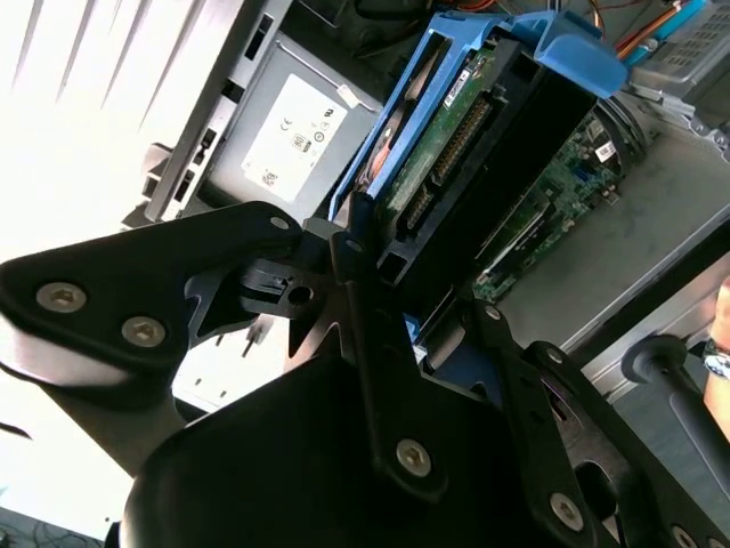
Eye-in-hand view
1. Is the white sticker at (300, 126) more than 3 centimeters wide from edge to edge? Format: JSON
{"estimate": true}
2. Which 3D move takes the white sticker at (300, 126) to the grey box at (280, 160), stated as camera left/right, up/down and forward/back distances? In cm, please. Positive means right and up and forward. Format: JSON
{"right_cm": -1.6, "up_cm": -2.0, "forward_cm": 1.2}
